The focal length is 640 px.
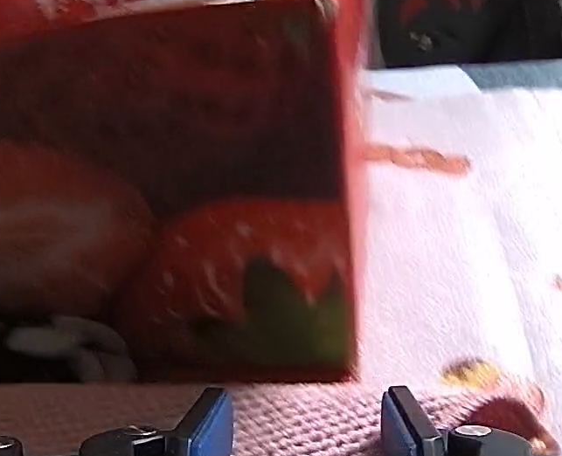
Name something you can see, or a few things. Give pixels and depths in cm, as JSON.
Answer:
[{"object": "box", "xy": [58, 171], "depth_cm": 19.3}]

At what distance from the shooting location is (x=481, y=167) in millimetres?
335

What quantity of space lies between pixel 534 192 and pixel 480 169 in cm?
3.5

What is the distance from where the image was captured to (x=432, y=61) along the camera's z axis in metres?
1.14

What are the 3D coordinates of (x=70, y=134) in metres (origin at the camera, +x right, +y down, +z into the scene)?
(-0.062, -0.028, 0.186)

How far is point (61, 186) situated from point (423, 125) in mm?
249

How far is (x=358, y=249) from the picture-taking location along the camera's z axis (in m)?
0.22

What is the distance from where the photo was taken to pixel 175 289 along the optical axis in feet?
0.70

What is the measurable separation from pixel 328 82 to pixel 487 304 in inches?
4.81

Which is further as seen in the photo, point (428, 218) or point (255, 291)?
point (428, 218)

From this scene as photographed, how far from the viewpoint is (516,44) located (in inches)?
37.49

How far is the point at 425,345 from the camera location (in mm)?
229

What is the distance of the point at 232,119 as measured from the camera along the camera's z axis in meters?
0.18

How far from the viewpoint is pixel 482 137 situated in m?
0.36

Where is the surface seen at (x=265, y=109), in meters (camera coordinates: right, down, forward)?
(-0.004, -0.032, 0.173)

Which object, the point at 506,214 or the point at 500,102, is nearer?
the point at 506,214

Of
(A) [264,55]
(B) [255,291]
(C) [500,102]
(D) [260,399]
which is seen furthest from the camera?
(C) [500,102]

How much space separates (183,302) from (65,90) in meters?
0.08
